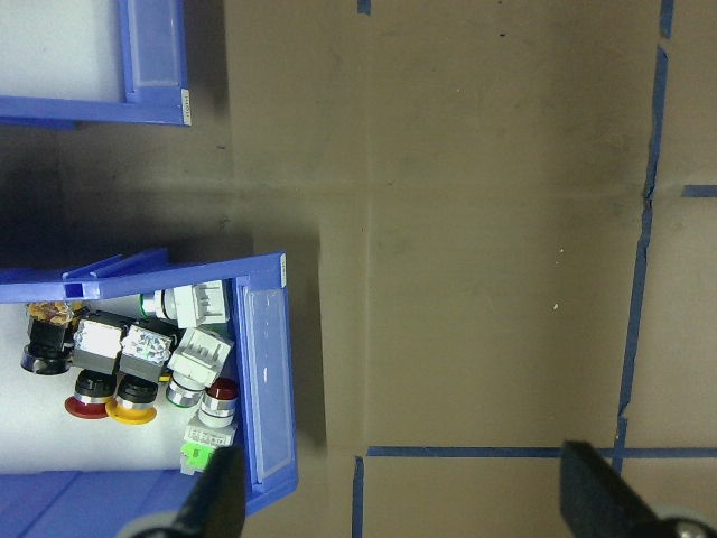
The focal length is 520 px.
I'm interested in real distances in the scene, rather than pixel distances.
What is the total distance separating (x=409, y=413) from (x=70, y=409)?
27.8 centimetres

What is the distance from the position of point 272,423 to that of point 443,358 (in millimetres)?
157

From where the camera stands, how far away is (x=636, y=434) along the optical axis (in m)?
0.469

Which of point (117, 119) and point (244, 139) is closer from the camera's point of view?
point (117, 119)

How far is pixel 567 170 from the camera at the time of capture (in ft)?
1.389

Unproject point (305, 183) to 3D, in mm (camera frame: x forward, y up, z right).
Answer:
(424, 70, -47)

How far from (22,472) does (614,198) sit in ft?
1.834

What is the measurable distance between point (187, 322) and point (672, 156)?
40.8 centimetres

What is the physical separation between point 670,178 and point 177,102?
39.0 cm

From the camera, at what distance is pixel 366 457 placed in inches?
18.59

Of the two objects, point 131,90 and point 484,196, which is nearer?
point 131,90

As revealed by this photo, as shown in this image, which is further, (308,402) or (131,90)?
(308,402)

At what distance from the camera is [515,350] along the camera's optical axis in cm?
45.3

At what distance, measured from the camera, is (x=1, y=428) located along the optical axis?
17.49 inches

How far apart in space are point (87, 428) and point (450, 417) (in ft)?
1.034

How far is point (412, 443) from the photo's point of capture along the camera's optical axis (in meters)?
0.470

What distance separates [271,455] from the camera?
0.392 m

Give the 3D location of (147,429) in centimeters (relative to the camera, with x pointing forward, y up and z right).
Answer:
(44.1, -13.8, -18.4)

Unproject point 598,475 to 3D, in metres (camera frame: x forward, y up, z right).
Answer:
(0.125, -0.050, 0.057)

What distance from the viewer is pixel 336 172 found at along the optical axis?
423 millimetres

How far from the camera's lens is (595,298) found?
17.48 inches
